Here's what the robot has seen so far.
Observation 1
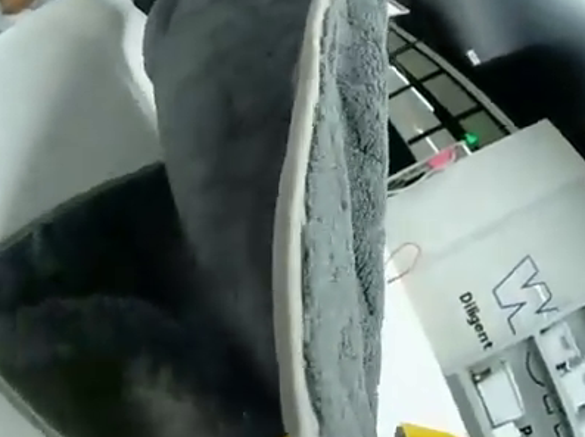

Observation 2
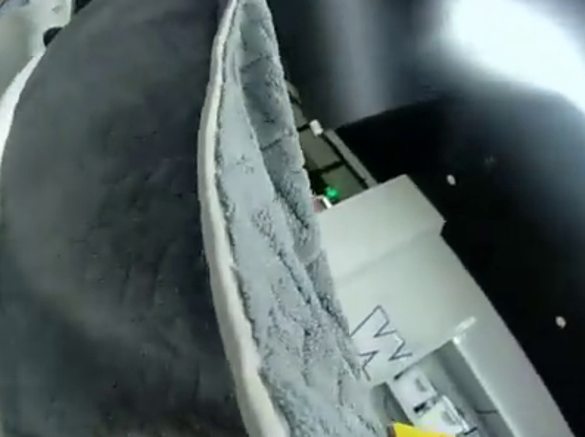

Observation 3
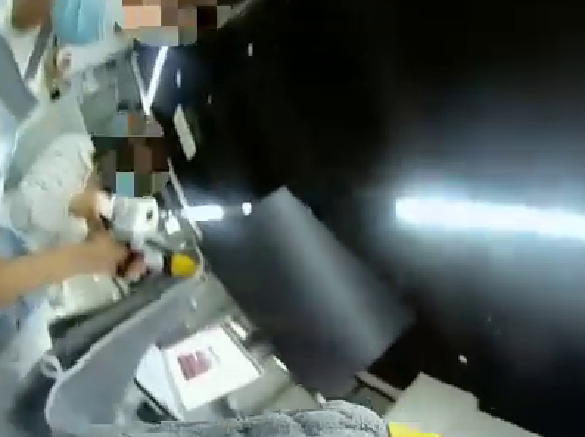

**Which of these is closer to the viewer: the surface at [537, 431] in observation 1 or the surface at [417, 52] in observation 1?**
the surface at [537, 431] in observation 1

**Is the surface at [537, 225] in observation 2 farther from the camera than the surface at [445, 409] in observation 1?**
yes

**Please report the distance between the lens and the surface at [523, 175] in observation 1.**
7.2 ft

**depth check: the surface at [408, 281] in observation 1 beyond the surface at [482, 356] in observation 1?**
yes

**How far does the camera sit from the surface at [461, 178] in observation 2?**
7.9 ft

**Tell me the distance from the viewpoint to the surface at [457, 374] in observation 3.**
8.0 ft

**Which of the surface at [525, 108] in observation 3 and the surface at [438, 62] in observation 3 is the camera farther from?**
the surface at [438, 62] in observation 3

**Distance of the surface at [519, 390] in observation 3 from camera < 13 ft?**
yes

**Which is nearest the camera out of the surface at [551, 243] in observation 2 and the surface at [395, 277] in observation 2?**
the surface at [551, 243] in observation 2

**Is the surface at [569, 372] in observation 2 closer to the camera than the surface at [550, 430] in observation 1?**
no

